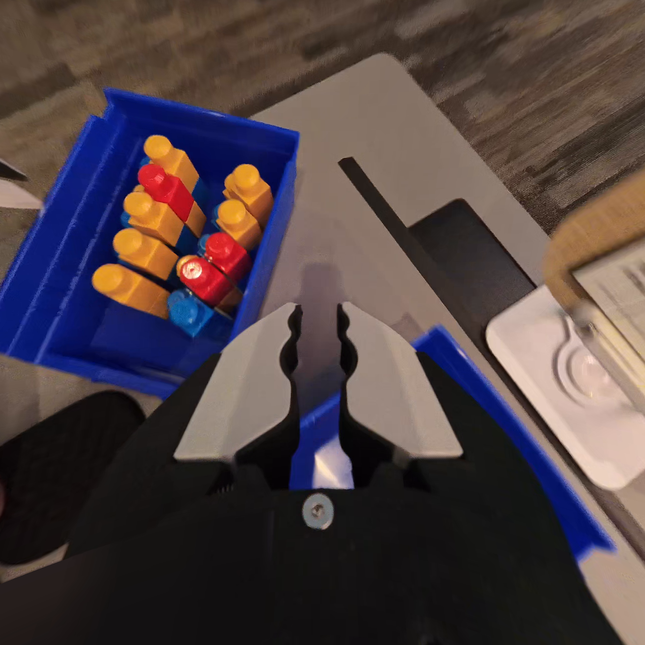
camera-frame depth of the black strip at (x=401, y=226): 15 inches
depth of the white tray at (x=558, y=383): 13 inches
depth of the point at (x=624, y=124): 51 inches
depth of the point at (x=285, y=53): 54 inches
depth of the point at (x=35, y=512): 11 inches
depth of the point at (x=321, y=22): 56 inches
